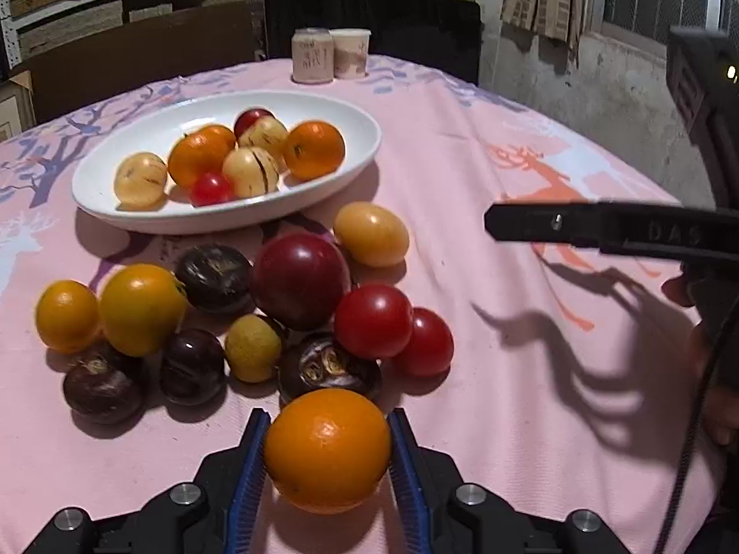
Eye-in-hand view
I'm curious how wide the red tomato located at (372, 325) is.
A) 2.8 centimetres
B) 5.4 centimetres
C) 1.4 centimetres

A) 2.8 centimetres

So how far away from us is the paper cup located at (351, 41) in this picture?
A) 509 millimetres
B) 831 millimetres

A) 509 millimetres

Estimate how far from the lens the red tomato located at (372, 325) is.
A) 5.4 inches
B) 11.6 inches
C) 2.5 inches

A) 5.4 inches

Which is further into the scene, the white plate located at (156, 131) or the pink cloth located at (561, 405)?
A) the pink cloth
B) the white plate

B) the white plate

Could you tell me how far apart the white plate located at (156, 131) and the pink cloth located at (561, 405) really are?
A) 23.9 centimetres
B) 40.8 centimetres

B) 40.8 centimetres

